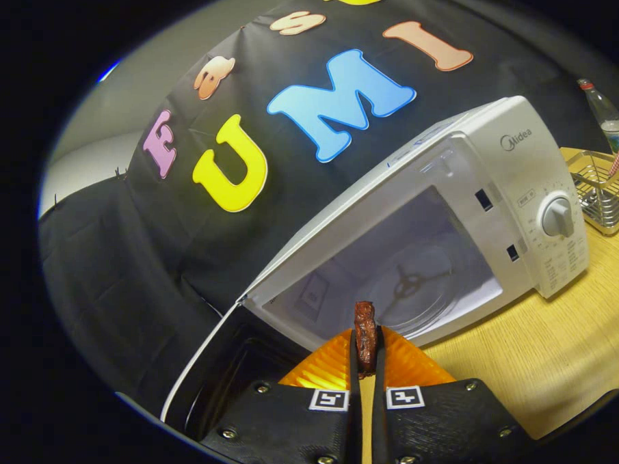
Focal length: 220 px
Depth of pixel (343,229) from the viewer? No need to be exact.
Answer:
The camera depth at pixel (343,229) is 7 inches.
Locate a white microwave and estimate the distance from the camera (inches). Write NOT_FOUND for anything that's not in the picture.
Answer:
(511,164), 4 inches
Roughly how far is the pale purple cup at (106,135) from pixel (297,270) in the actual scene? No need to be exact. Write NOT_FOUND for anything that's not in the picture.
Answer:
NOT_FOUND
